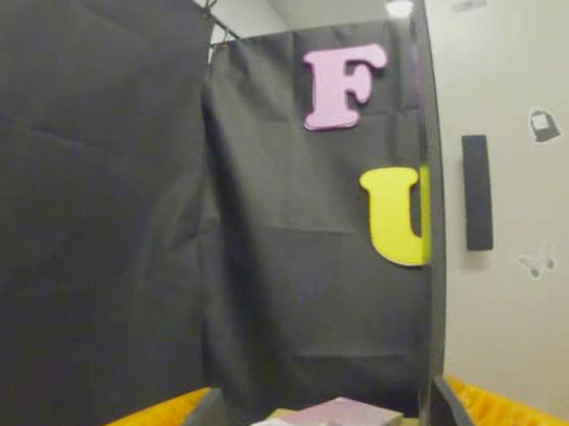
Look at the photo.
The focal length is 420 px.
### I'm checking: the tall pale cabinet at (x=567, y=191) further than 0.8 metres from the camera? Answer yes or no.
No

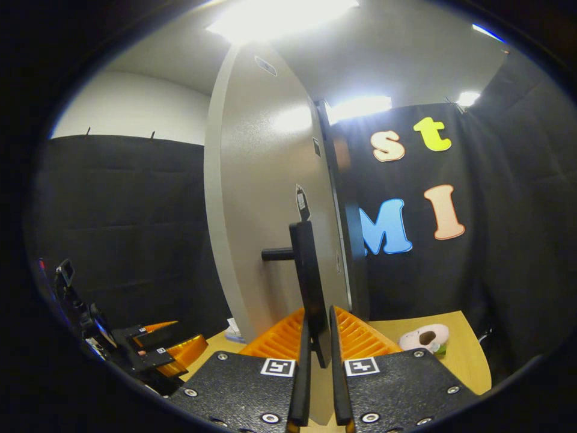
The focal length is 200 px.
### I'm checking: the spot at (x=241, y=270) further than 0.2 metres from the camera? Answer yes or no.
No

